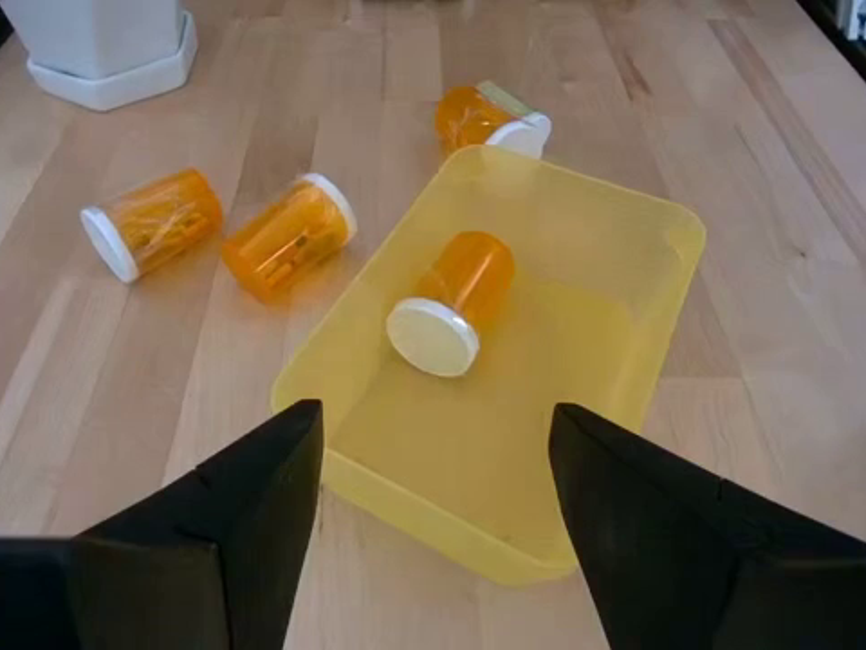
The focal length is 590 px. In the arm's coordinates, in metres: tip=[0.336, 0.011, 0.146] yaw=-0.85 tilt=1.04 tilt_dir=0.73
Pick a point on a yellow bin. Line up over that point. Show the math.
Yellow bin: at (435, 441)
Going straight down, the gripper lands at: (418, 632)
Offset right in the image ≈ 0.010 m
Offset up in the image ≈ 0.081 m
Image right, in the arm's axes = (cos(yaw), sin(yaw)) = (cos(-0.85), sin(-0.85)) = (0.660, -0.751)
Image up, in the arm's axes = (-sin(yaw), cos(yaw)) = (0.751, 0.660)
Move = offset right × image right + offset up × image up = 0.010 × (0.660, -0.751) + 0.081 × (0.751, 0.660) = (0.067, 0.046) m
New position = tip + move = (0.336, 0.011) + (0.067, 0.046) = (0.403, 0.057) m
Distance to move = √(0.067² + 0.046²) = 0.081 m
Lined up before moving (within 0.02 m)? 0.081 ≥ 0.02, so no
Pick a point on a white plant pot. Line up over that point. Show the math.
White plant pot: at (110, 46)
Going straight down, the gripper lands at: (418, 632)
Offset right in the image ≈ -0.210 m
Offset up in the image ≈ 0.369 m
Image right, in the arm's axes = (cos(yaw), sin(yaw)) = (cos(-0.85), sin(-0.85)) = (0.660, -0.751)
Image up, in the arm's axes = (-sin(yaw), cos(yaw)) = (0.751, 0.660)
Move = offset right × image right + offset up × image up = -0.210 × (0.660, -0.751) + 0.369 × (0.751, 0.660) = (0.139, 0.401) m
New position = tip + move = (0.336, 0.011) + (0.139, 0.401) = (0.475, 0.412) m
Distance to move = √(0.139² + 0.401²) = 0.424 m
Lined up before moving (within 0.02 m)? 0.424 ≥ 0.02, so no
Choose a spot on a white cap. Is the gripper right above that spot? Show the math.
White cap: at (435, 340)
Going straight down, the gripper lands at: (418, 632)
Offset right in the image ≈ 0.011 m
Offset up in the image ≈ 0.119 m
Image right, in the arm's axes = (cos(yaw), sin(yaw)) = (cos(-0.85), sin(-0.85)) = (0.660, -0.751)
Image up, in the arm's axes = (-sin(yaw), cos(yaw)) = (0.751, 0.660)
Move = offset right × image right + offset up × image up = 0.011 × (0.660, -0.751) + 0.119 × (0.751, 0.660) = (0.097, 0.070) m
New position = tip + move = (0.336, 0.011) + (0.097, 0.070) = (0.433, 0.081) m
Distance to move = √(0.097² + 0.070²) = 0.120 m
Lined up (within 0.02 m)? 0.120 ≥ 0.02, so no
